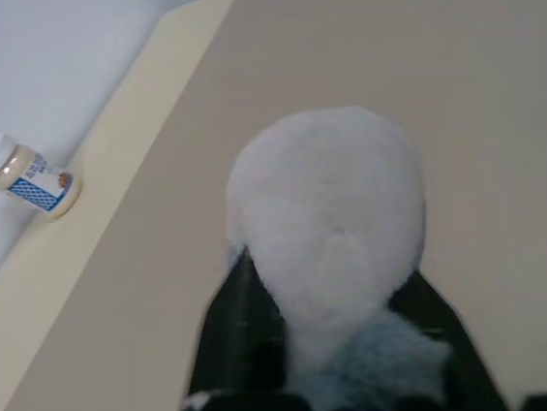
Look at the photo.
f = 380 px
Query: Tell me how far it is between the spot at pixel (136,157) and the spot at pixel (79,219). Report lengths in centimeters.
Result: The Euclidean distance from the spot at pixel (136,157) to the spot at pixel (79,219) measures 9.5 cm.
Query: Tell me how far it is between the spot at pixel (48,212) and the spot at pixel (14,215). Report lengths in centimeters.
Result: The Euclidean distance from the spot at pixel (48,212) to the spot at pixel (14,215) measures 11.2 cm.
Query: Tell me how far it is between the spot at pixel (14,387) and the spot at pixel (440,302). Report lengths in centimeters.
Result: The Euclidean distance from the spot at pixel (14,387) to the spot at pixel (440,302) measures 39.6 cm.
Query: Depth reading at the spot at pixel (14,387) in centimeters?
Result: The scene depth at the spot at pixel (14,387) is 33.1 cm.
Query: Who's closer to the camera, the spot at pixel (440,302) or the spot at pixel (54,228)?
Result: The spot at pixel (440,302) and the spot at pixel (54,228) differ in depth, and the closer of them is the spot at pixel (440,302).
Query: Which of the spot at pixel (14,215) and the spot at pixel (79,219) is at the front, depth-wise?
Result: When the spot at pixel (14,215) and the spot at pixel (79,219) are compared by distance to the camera, the closer is the spot at pixel (79,219).
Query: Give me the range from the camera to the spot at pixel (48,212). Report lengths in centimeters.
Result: The spot at pixel (48,212) sits 46.6 cm from the camera.
